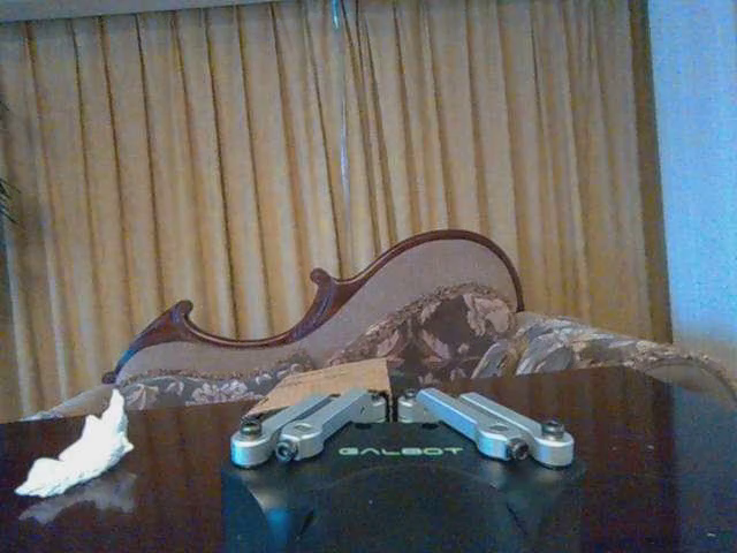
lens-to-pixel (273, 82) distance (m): 2.30
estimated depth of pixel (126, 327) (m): 2.34
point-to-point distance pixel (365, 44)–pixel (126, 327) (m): 1.93
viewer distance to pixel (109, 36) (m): 2.27
